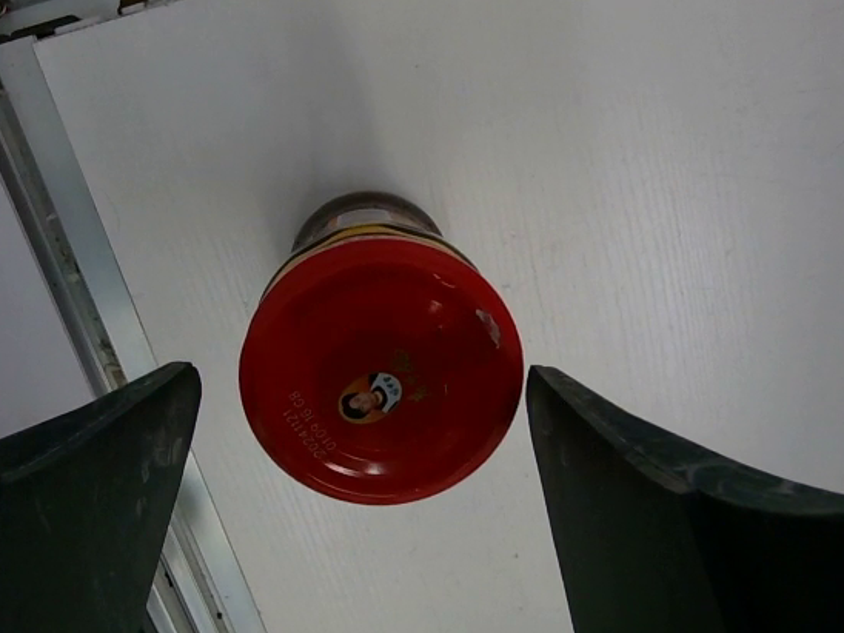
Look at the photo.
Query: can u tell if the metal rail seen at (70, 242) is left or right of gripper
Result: left
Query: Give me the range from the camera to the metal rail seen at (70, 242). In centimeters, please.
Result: 27
